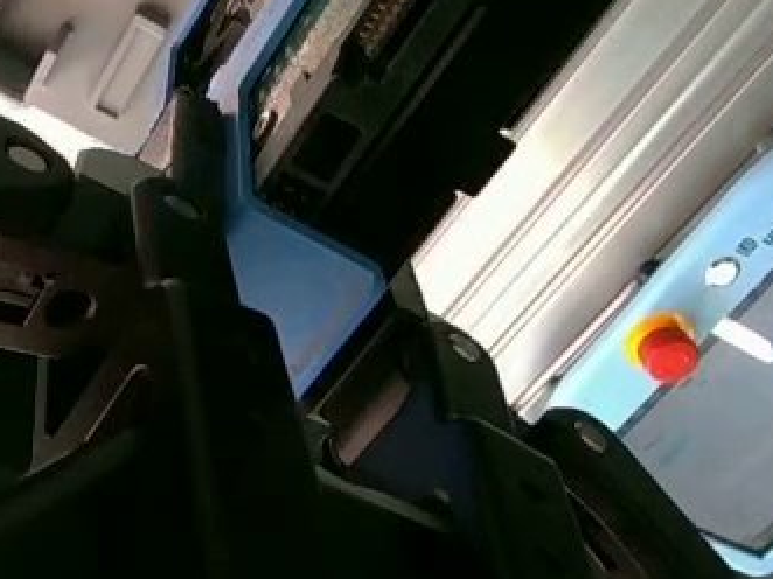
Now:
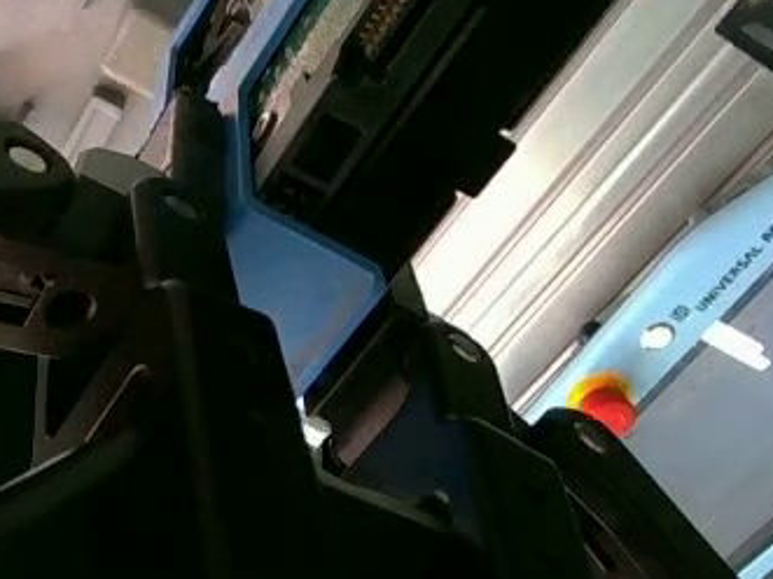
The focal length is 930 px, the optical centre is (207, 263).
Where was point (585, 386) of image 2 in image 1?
[643, 327]
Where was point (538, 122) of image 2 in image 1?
[599, 46]
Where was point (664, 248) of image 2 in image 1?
[726, 183]
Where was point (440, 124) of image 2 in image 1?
moved
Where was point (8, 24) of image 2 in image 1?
out of view
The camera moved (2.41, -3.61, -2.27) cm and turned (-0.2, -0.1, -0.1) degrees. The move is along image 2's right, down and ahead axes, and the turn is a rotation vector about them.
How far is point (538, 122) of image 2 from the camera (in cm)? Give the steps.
Same point in image 1: (599, 46)
Lens distortion: small
Corrected for the turn = (599, 46) rotated by (0.2, 0.1, 0.1) degrees = (602, 43)
Shift in y = 43 - 122 = -79 px
Pixels from centre = 43 - 263 = -220 px
Depth = (focal length * move down - pixels from centre * move ahead) / shift = (930 * (-3.61) - (-220) * (-2.27)) / (-79) = (-3357.3 - 499.4) / (-79) = -3856.7 / (-79) = 48.8 cm
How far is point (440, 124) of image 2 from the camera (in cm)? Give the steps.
Same point in image 1: it moved, so can't triangulate
Depth ~ 13.1 cm
